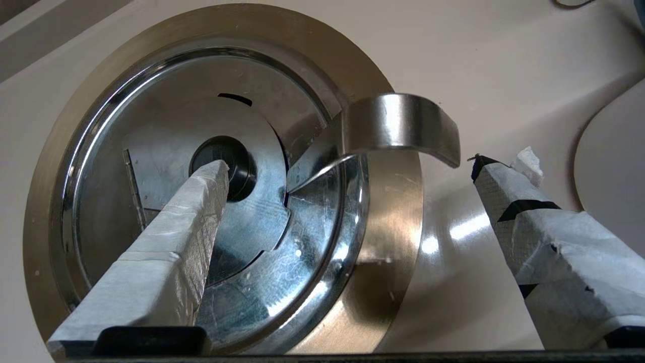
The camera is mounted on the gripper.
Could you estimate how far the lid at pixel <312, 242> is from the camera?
About 200mm.
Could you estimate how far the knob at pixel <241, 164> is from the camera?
About 202mm.
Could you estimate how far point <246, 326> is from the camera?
About 198mm.
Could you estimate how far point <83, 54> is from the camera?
About 277mm.
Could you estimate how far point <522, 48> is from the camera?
About 205mm.
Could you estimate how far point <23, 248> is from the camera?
About 245mm.
